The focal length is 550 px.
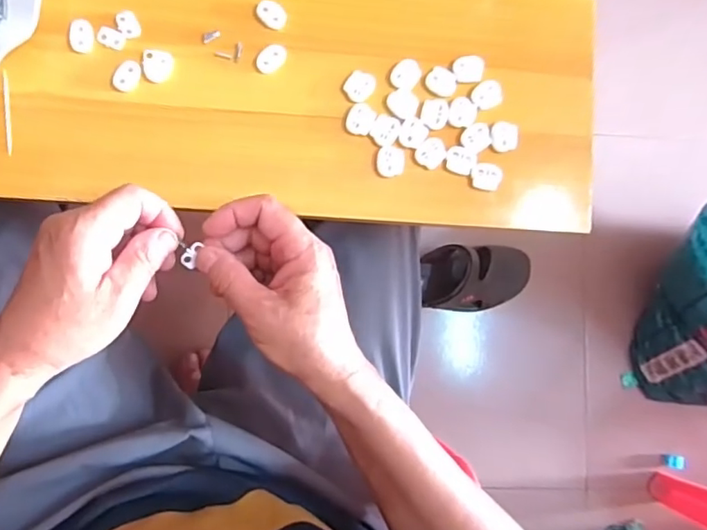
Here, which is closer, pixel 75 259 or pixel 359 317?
pixel 75 259

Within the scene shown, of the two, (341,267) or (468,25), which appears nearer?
(468,25)

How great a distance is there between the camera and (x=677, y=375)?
0.954 meters

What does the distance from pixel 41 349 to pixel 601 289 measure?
0.894m

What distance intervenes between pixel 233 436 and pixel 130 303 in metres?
0.191

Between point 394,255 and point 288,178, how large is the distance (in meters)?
0.147

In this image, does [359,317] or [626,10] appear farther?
[626,10]

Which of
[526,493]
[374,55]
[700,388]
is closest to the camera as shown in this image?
[374,55]

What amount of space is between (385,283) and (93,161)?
0.269 m

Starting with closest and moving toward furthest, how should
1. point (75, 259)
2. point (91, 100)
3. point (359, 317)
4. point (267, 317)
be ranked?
point (75, 259) → point (267, 317) → point (91, 100) → point (359, 317)

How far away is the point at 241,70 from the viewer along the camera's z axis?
40.1 centimetres

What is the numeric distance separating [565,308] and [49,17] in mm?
901

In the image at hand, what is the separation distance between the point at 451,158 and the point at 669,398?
0.768m

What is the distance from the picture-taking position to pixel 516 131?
0.434 metres

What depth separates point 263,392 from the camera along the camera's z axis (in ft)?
1.574

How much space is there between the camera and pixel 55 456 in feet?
1.327

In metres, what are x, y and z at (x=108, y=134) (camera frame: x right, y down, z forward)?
(-0.176, -0.094, 0.372)

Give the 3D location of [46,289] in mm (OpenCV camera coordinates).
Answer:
(-170, 13, 282)

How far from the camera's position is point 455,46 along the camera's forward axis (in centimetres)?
44.1

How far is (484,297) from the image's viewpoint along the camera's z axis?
919 millimetres

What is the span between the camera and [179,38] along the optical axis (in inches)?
15.40

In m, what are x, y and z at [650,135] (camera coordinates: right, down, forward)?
(0.465, -0.208, 0.975)

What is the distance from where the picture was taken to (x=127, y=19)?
38.3 centimetres
